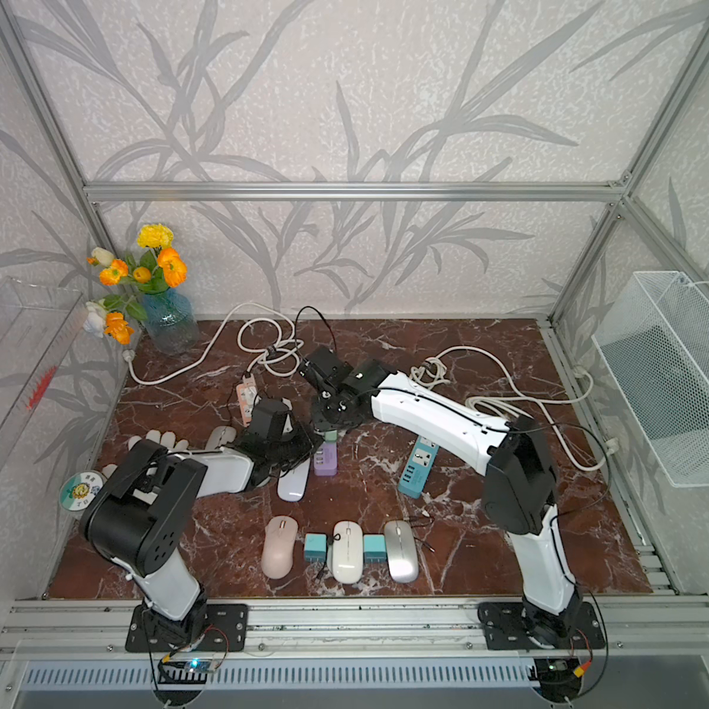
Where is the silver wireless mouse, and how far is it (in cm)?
(400, 540), 82.7 cm
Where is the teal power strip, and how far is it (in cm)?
(413, 482), 89.5 cm
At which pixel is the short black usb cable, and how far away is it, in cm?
(416, 519), 87.4 cm
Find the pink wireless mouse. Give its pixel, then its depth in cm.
(280, 532), 82.8 cm
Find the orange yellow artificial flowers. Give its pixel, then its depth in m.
(158, 266), 0.807 m
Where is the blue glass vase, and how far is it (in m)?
(172, 328), 1.085 m
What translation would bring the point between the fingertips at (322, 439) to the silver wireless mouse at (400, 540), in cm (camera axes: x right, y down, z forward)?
15.2, 16.9, -12.0
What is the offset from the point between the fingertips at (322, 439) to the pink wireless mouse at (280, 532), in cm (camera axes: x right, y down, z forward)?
-7.7, 15.4, -11.9
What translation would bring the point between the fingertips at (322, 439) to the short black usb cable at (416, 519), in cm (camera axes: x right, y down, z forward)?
19.0, 14.5, -7.3
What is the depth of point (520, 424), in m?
0.532
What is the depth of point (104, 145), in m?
0.898
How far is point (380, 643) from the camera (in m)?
0.741
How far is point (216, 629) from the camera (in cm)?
74.3
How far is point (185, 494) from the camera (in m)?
0.484
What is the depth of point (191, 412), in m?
1.042
